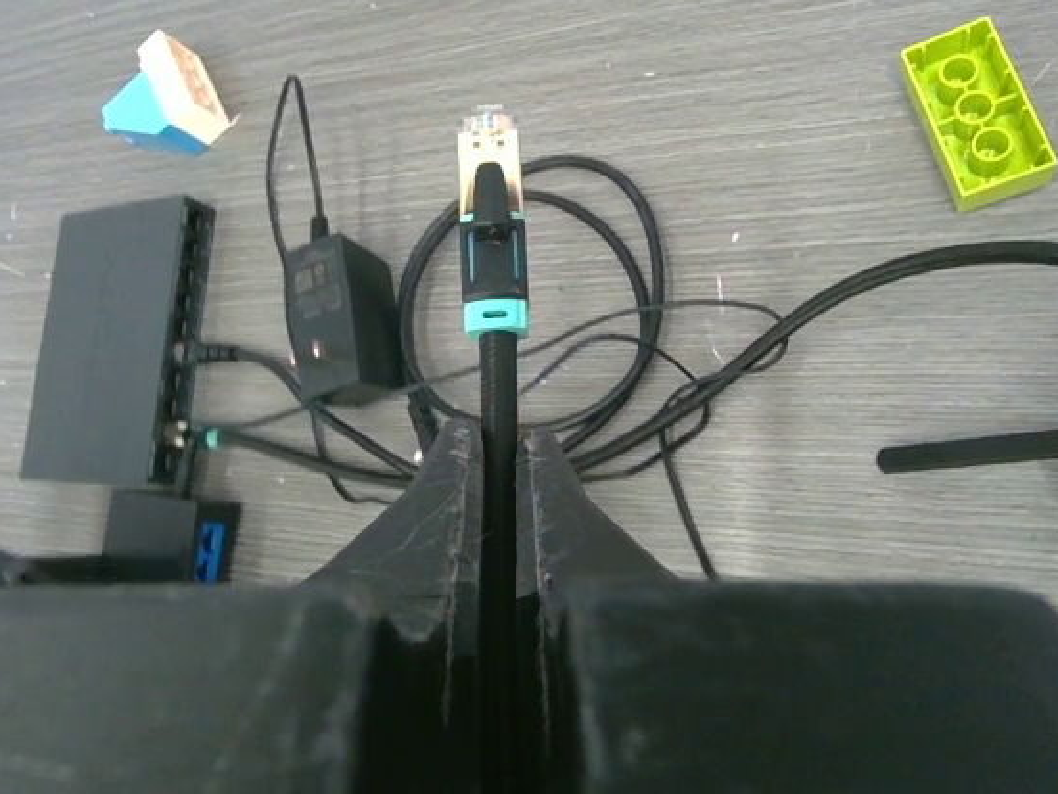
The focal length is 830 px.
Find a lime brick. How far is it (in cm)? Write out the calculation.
Pixel: (976, 114)
Edges: (944, 33), (1012, 196)
Size in the image = √((1012 - 944)² + (196 - 33)²) = 177 px
True size ≈ 6.8 cm
Depth = focal length · true size / size in the image = 830 · 6.8 / 177 = 31.9 cm
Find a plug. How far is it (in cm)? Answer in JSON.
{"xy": [493, 208], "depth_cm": 14.4}
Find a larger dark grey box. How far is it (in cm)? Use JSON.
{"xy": [112, 346], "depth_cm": 45.5}
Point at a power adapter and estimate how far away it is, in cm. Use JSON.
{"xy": [334, 317], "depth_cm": 36.8}
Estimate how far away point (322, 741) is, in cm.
3.1
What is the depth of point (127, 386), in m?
0.44
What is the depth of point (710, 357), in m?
0.34
